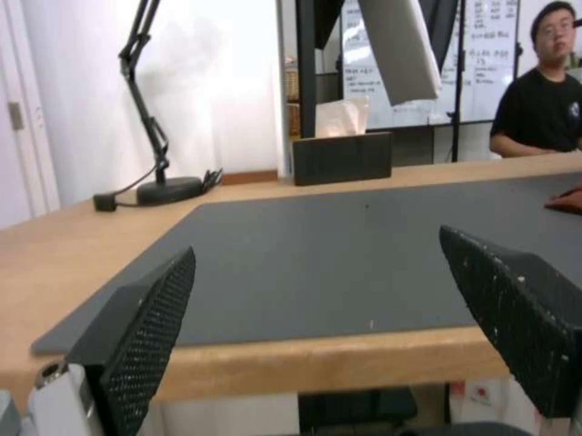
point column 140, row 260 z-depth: 34.4 cm
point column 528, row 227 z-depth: 33.1 cm
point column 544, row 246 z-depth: 28.4 cm
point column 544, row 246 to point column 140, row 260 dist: 42.5 cm
